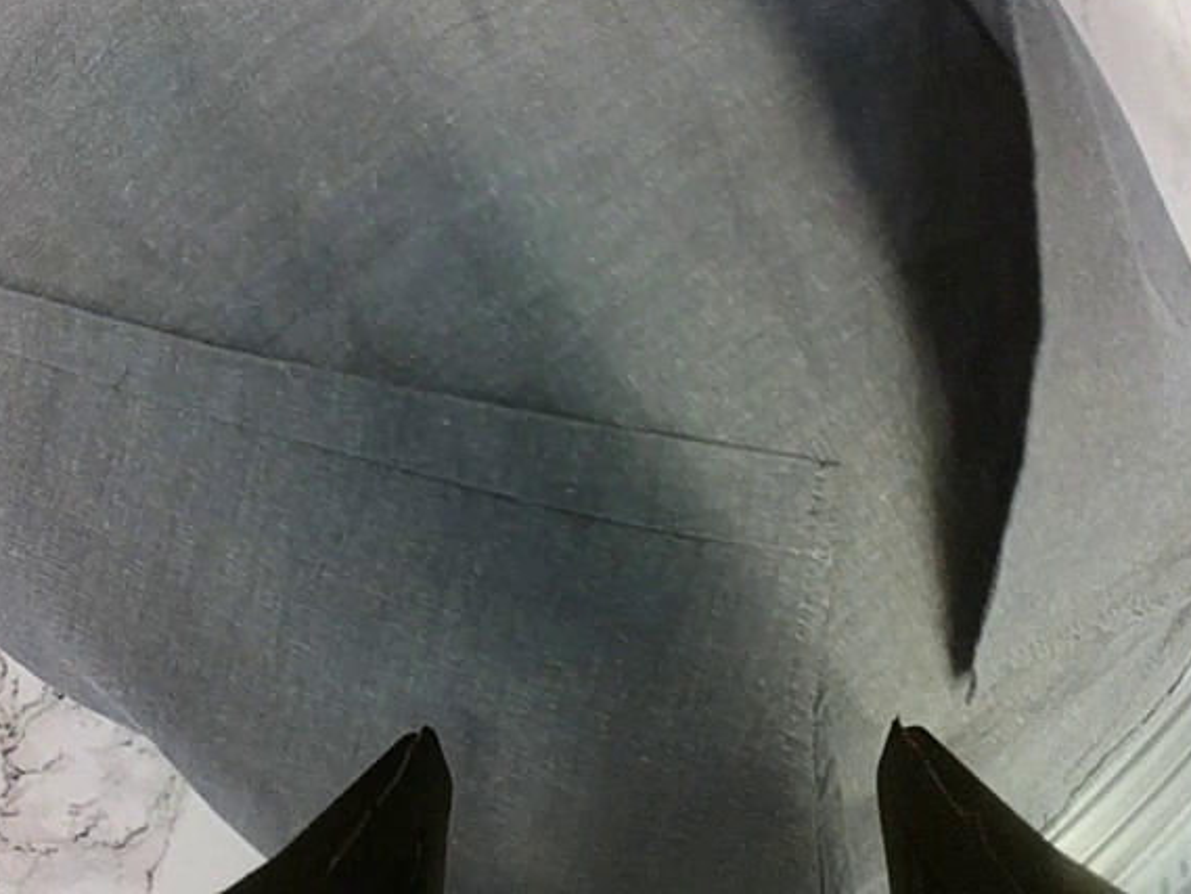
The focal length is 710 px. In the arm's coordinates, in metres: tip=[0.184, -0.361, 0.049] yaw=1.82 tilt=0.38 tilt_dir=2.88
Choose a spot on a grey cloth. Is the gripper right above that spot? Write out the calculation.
Grey cloth: at (480, 266)
Going straight down, the gripper lands at: (629, 670)
Offset right in the picture: about -0.023 m
Offset up in the picture: about 0.075 m
Picture right, in the arm's axes = (cos(yaw), sin(yaw)) = (cos(1.82), sin(1.82)) = (-0.247, 0.969)
Picture up, in the arm's axes = (-sin(yaw), cos(yaw)) = (-0.969, -0.247)
Move = offset right * picture right + offset up * picture up = -0.023 * (-0.247, 0.969) + 0.075 * (-0.969, -0.247) = (-0.067, -0.041) m
New position = tip + move = (0.184, -0.361) + (-0.067, -0.041) = (0.117, -0.402) m
Length of the move = sqrt((-0.067)^2 + (-0.041)^2) = 0.079 m
Lined up (within 0.02 m)? 0.079 >= 0.02, so no
